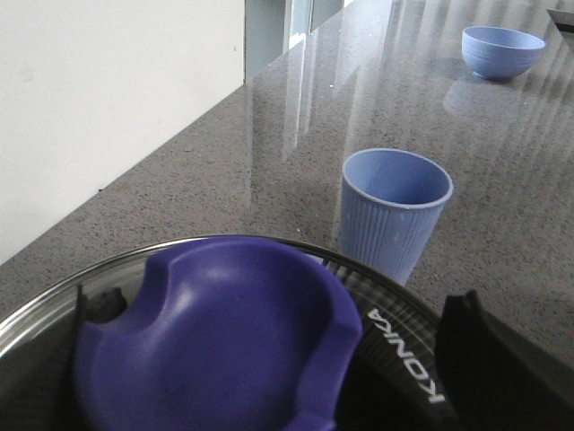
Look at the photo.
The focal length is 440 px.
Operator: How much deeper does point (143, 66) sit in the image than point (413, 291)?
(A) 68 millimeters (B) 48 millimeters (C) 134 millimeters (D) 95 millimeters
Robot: D
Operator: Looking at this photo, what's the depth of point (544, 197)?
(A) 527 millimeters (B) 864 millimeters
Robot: A
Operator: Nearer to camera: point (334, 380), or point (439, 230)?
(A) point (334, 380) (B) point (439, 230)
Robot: A
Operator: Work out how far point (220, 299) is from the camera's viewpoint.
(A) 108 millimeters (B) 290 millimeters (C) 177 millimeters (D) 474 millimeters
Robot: A
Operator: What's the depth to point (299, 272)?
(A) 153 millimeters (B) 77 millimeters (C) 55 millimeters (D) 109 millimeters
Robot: D
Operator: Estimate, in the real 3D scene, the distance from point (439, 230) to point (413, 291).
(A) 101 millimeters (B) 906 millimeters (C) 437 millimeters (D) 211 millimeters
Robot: A
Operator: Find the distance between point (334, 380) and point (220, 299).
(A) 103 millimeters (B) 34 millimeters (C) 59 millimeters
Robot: B
